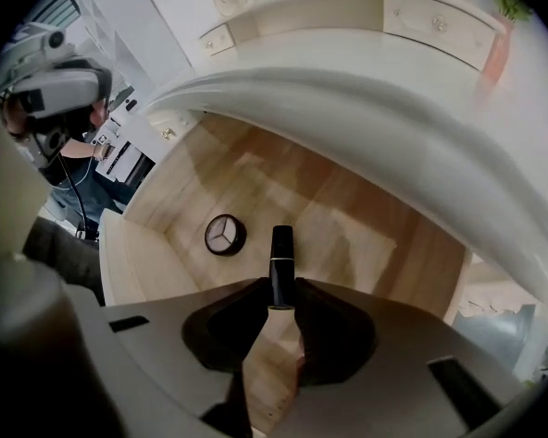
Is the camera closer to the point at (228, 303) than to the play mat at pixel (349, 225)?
Play mat not visible.
Report the depth value at the point at (407, 260). [cm]
9.6 cm.
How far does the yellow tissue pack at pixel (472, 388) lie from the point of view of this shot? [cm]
Not visible.
Taking depth into account, what's the distance between the point at (178, 240) and the open drawer at pixel (357, 222)? [cm]
24.6 cm.
